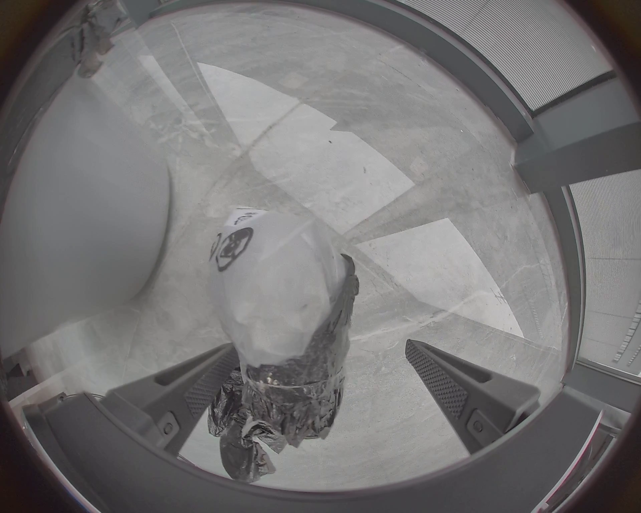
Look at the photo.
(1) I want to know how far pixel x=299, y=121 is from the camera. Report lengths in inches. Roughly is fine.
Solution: Approximately 6 inches.
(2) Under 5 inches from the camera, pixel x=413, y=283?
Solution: Nope.
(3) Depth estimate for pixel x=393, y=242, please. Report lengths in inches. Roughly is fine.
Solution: Approximately 7 inches.
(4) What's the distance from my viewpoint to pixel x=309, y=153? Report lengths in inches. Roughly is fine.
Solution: Approximately 7 inches.
